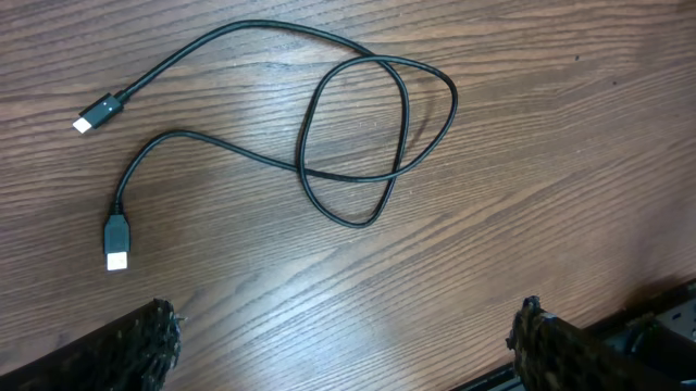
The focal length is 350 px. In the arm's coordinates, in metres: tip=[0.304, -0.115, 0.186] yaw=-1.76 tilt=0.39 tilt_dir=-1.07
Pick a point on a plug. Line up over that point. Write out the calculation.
Plug: at (116, 228)
Going straight down, the gripper lands at: (271, 188)
Gap right in the picture ≈ -0.107 m
Gap up in the picture ≈ -0.021 m
Picture right, in the arm's axes = (cos(yaw), sin(yaw)) = (cos(-1.76), sin(-1.76)) = (-0.188, -0.982)
Picture up, in the arm's axes = (-sin(yaw), cos(yaw)) = (0.982, -0.188)
Move = gap right * picture right + gap up * picture up = -0.107 * (-0.188, -0.982) + (-0.021) * (0.982, -0.188) = (-0.001, 0.109) m
New position = tip + move = (0.304, -0.115) + (-0.001, 0.109) = (0.303, -0.006) m
Distance to move = sqrt((-0.001)^2 + 0.109^2) = 0.109 m
Lined up before the move (within 0.02 m)? 0.109 >= 0.02, so no
